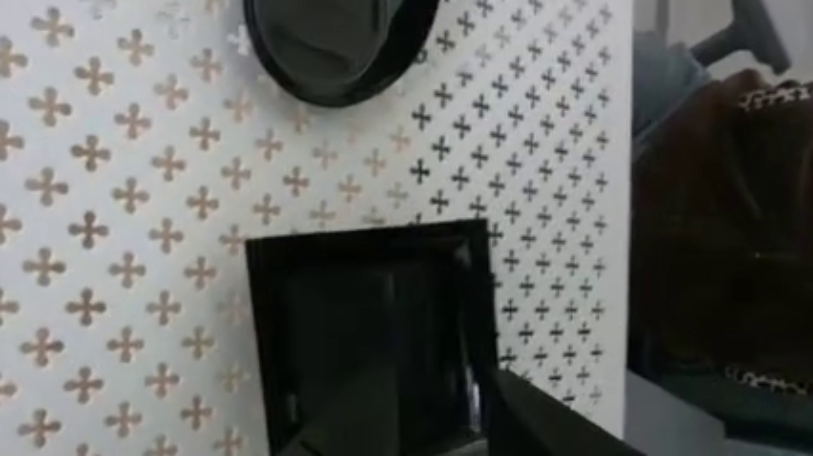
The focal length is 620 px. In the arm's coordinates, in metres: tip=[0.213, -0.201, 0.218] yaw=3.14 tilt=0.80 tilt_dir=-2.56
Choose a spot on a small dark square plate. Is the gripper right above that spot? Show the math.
Small dark square plate: pixel (373, 298)
Spot straight below the gripper: (309, 377)
Error right in the picture ≈ 0.017 m
Error up in the picture ≈ 0.019 m
Picture right, in the arm's axes = (cos(yaw), sin(yaw)) = (cos(3.14), sin(3.14)) = (-1.000, 0.002)
Picture up, in the arm's axes = (-sin(yaw), cos(yaw)) = (-0.002, -1.000)
Move = error right · picture right + error up · picture up = 0.017 · (-1.000, 0.002) + 0.019 · (-0.002, -1.000) = (-0.017, -0.019) m
Goal = tip + move = (0.213, -0.201) + (-0.017, -0.019) = (0.196, -0.220) m
Length of the move = √((-0.017)² + (-0.019)²) = 0.025 m
Lined up (within 0.02 m)? 0.025 ≥ 0.02, so no
